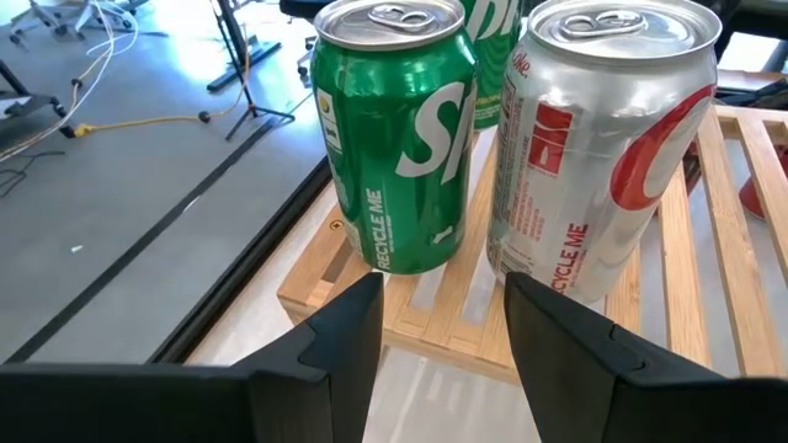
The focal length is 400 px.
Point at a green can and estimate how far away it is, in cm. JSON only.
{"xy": [394, 135], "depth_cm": 14.3}
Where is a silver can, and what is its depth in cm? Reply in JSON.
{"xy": [605, 147], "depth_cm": 11.9}
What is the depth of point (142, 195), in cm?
197.0
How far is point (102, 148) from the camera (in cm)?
231.2
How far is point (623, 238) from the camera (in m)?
0.15
